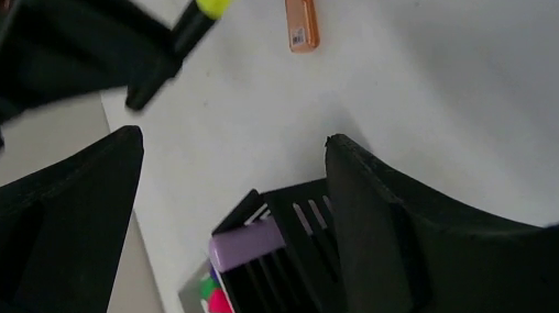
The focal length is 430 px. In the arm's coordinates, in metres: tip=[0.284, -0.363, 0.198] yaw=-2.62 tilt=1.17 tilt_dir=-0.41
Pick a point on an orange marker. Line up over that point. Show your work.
Orange marker: at (305, 40)
Where the gripper would land: (489, 115)
Error right in the image ≈ -0.139 m
Error up in the image ≈ 0.051 m
Image right, in the arm's axes = (cos(yaw), sin(yaw)) = (cos(-2.62), sin(-2.62)) = (-0.867, -0.498)
Image up, in the arm's axes = (-sin(yaw), cos(yaw)) = (0.498, -0.867)
Move = error right × image right + error up × image up = -0.139 × (-0.867, -0.498) + 0.051 × (0.498, -0.867) = (0.146, 0.025) m
New position = tip + move = (0.284, -0.363) + (0.146, 0.025) = (0.430, -0.338) m
Distance to move = √(0.146² + 0.025²) = 0.148 m
Lined up already (within 0.02 m)? 0.148 ≥ 0.02, so no
